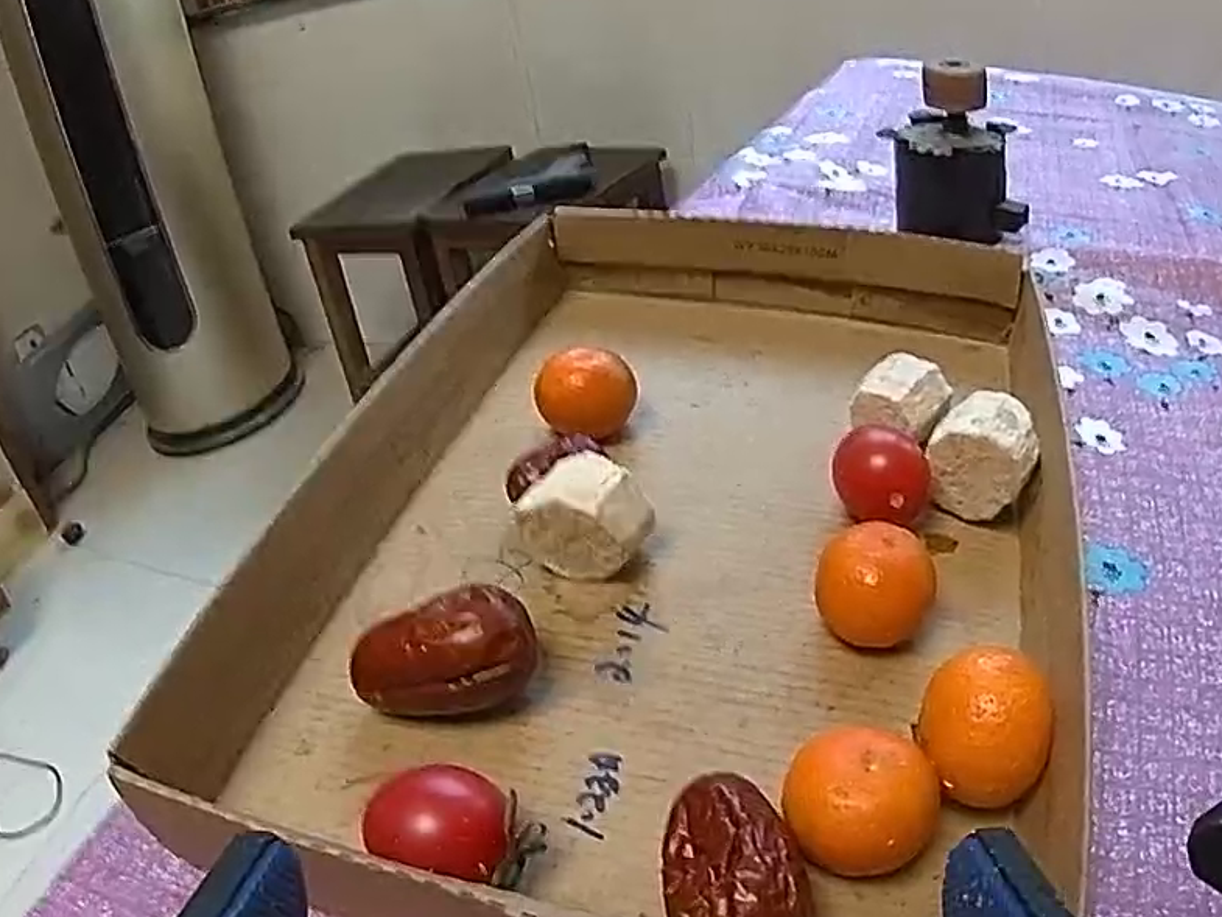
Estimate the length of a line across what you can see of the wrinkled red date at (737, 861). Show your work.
Real size ≈ 2.9 cm
Endpoints: (662, 861), (805, 861)
Apparent size = 805 − 662 = 143 px
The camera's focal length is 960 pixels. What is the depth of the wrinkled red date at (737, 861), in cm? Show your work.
Distance = focal length × real size / apparent size = 960 × 2.9 / 143 = 19.5 cm
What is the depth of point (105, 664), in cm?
144.1
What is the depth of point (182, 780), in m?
0.215
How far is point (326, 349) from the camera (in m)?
2.151
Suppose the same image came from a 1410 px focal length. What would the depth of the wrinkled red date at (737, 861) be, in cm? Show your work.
Distance = focal length × real size / apparent size = 1410 × 2.9 / 143 = 28.6 cm
